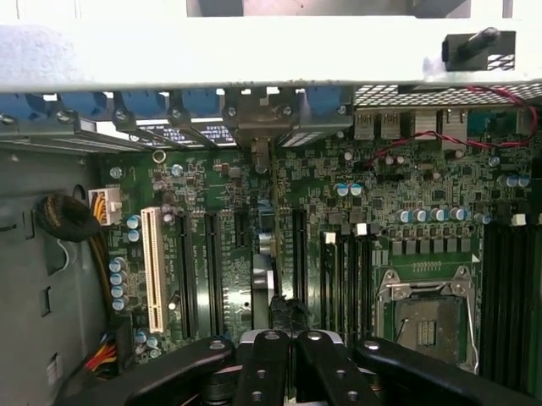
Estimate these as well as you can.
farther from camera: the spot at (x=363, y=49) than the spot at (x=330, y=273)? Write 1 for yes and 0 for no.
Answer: 0
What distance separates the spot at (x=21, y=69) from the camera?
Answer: That's 8.0 cm.
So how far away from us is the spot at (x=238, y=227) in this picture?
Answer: I'd say 23.1 cm.
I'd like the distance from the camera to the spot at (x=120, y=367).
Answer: Close to 21.9 cm.
